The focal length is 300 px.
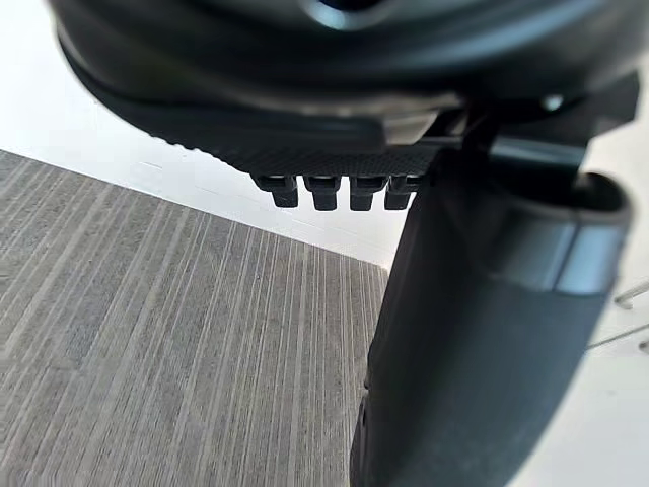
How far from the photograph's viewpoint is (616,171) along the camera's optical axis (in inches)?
17.97

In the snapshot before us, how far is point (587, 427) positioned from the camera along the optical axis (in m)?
0.405

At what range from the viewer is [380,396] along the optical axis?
0.198 feet

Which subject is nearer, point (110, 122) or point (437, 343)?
point (437, 343)

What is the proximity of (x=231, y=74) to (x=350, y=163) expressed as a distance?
0.030 m

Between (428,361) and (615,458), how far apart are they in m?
0.516

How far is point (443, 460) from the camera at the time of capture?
5.3cm

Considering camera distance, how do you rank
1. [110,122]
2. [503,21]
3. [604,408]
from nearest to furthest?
[503,21], [604,408], [110,122]

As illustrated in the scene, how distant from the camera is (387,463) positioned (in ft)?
0.205

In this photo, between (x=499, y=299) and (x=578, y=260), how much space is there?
0.011m

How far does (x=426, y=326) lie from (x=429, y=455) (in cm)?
2.4

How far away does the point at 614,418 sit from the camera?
0.383m

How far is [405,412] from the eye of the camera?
55 mm

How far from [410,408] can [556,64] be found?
0.057 meters

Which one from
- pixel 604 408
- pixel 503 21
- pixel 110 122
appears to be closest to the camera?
pixel 503 21

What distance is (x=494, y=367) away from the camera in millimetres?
44

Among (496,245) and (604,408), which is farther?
(604,408)

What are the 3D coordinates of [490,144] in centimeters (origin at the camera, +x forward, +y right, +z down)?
(4.6, 2.3, -1.7)

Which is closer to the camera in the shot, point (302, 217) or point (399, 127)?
point (399, 127)

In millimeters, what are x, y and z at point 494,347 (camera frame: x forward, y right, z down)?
(43, 22, 13)

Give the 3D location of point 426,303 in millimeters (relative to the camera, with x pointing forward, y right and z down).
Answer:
(50, 14, 8)

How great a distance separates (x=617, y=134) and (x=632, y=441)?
437 millimetres

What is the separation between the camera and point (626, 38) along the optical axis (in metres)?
0.039
